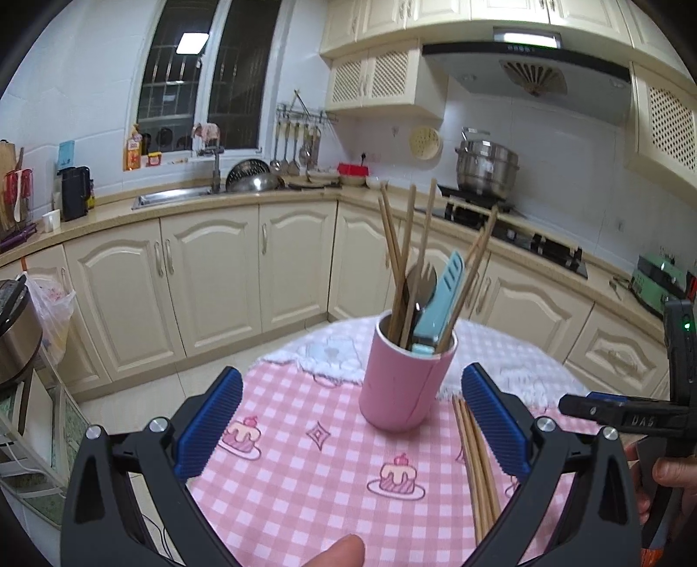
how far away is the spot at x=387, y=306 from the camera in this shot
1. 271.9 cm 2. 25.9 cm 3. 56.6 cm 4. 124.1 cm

4

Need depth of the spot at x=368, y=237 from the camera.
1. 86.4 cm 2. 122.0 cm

2

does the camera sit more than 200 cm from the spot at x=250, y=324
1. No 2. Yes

1

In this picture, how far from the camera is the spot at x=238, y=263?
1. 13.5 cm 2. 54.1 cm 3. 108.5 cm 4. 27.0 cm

3

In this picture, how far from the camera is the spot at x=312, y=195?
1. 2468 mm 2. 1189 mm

2

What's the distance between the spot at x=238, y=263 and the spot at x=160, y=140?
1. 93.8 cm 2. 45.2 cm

1

